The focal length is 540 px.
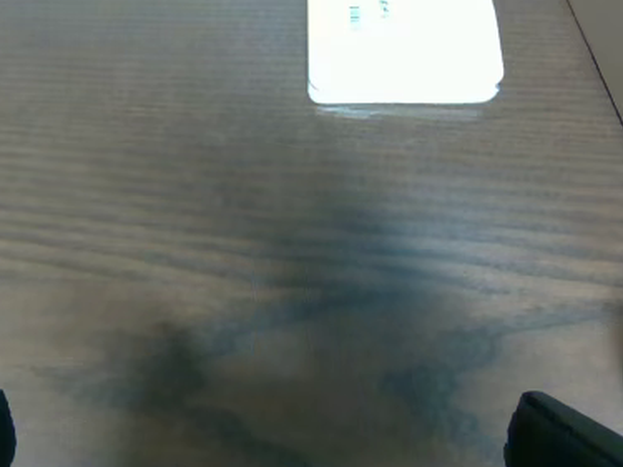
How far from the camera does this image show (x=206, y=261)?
7.95 inches

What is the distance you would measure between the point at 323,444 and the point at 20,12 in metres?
0.25

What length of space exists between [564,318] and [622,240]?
0.04 metres

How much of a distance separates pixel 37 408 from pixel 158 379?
43mm

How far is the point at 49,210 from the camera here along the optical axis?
0.21 metres

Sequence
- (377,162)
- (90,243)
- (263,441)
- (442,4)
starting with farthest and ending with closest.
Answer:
1. (442,4)
2. (377,162)
3. (90,243)
4. (263,441)

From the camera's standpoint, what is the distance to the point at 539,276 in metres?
0.21

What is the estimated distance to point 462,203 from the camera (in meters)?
0.22

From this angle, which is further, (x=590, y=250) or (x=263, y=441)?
(x=590, y=250)

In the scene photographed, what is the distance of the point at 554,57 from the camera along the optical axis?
0.25 m

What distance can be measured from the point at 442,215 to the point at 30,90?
189 millimetres

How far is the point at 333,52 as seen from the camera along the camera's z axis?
23.8cm

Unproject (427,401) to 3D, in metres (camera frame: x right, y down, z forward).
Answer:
(0.038, 0.056, 0.184)

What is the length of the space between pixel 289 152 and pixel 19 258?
0.381 ft

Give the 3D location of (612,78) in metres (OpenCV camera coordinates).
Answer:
(0.125, -0.065, 0.238)

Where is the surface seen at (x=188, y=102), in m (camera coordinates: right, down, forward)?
(-0.055, -0.058, 0.234)

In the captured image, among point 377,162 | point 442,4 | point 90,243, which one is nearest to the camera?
point 90,243

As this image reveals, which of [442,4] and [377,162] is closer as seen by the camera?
[377,162]

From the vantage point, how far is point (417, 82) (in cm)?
23.4

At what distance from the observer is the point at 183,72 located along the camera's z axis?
241 mm

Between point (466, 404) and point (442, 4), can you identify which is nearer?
point (466, 404)

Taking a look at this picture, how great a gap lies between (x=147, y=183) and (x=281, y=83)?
75mm

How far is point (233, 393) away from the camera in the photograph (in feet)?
0.60
